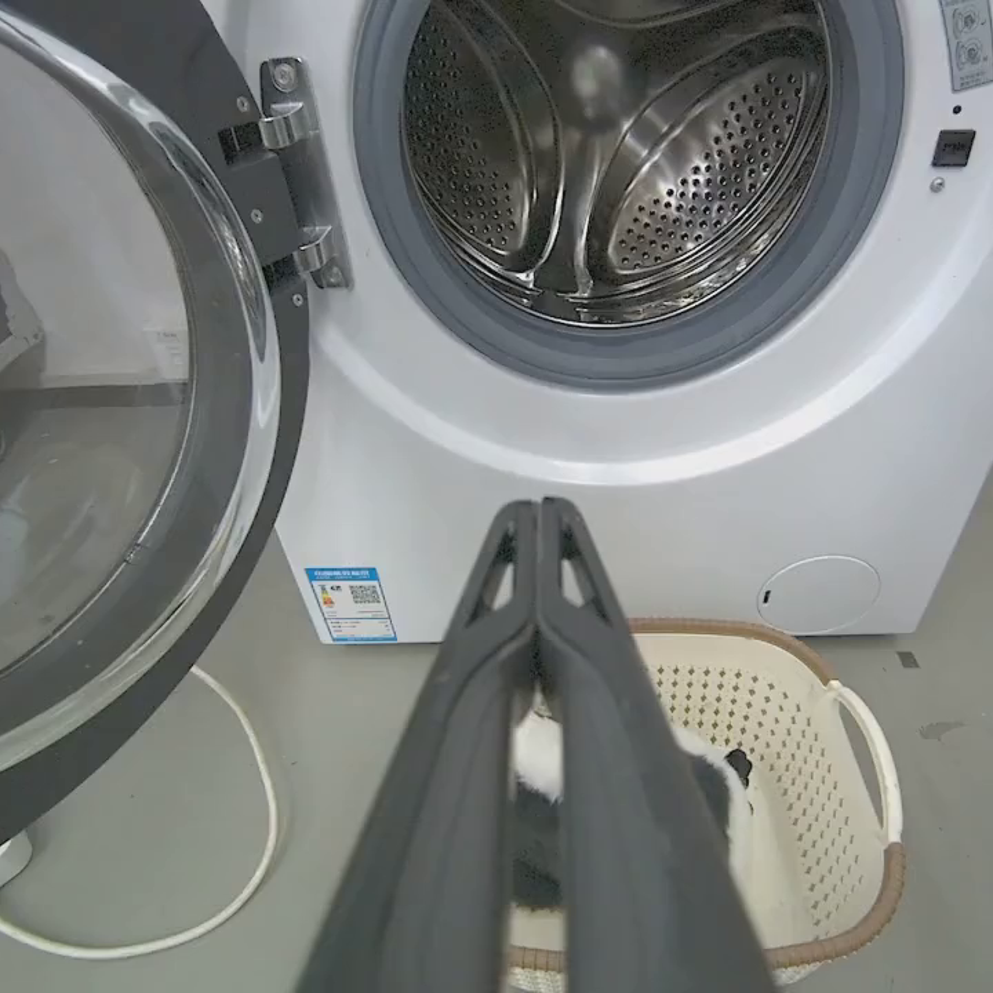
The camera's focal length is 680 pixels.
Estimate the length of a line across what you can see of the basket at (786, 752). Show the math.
True span ≈ 23.1 cm
Endpoints: (733, 622), (865, 944)
Span in pixels = √((865 - 733)² + (944 - 622)²) = 348 px
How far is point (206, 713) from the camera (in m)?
0.68
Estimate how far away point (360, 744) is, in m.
0.64
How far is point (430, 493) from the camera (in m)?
0.57
